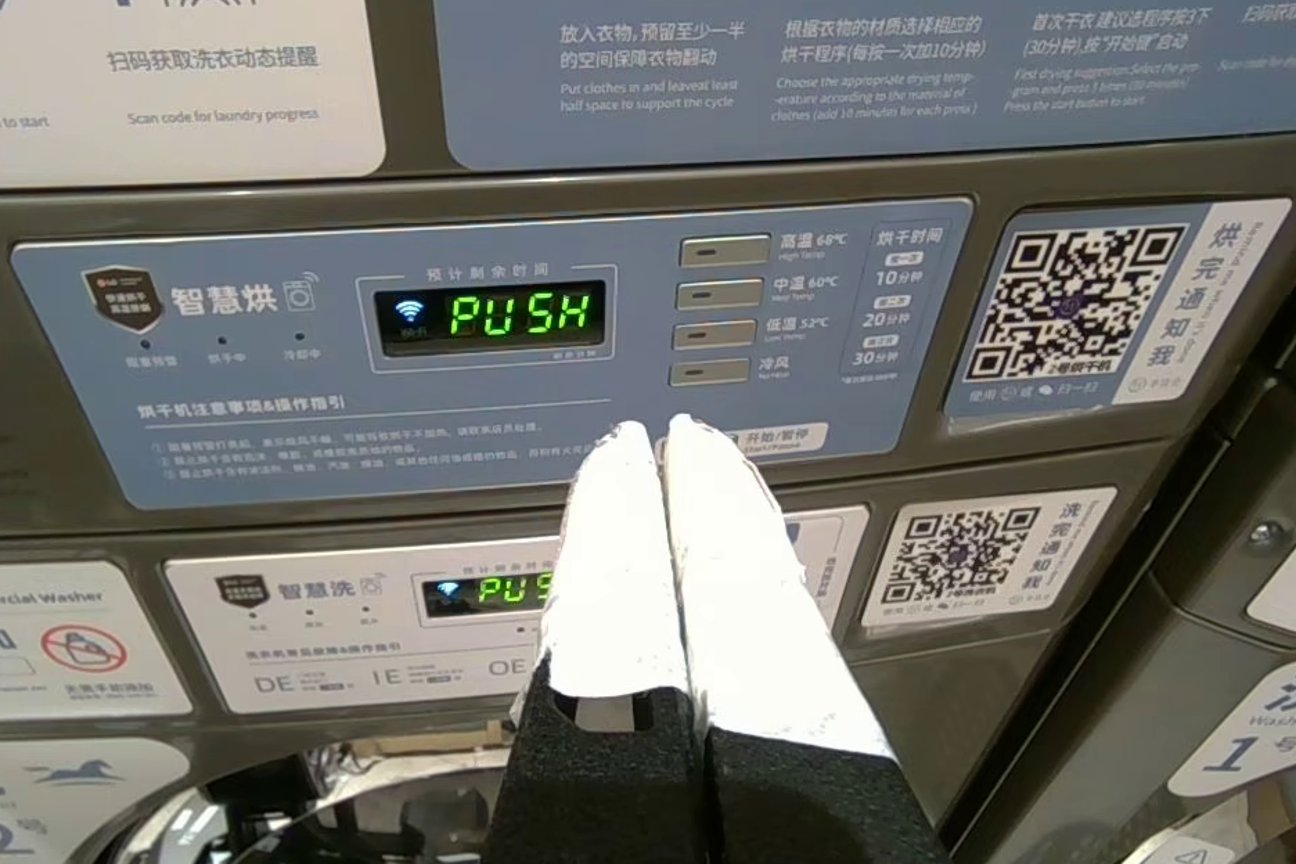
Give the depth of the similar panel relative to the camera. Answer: That's 28.6 centimeters.
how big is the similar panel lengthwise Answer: That's around 27.9 centimeters.
